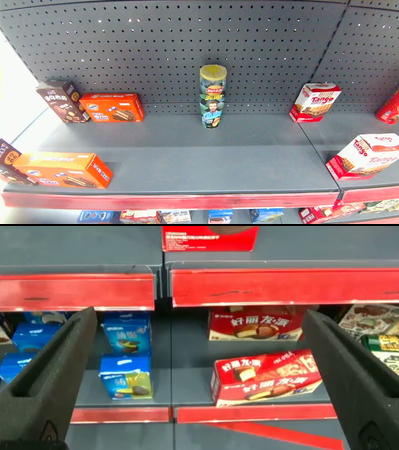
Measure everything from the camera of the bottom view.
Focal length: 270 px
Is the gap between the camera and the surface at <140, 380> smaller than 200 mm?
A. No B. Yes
A

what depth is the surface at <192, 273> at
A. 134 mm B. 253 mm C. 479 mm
B

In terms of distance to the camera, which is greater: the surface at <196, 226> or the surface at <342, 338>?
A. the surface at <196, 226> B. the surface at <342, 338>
A

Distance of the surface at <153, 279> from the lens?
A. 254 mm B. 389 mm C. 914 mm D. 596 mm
A

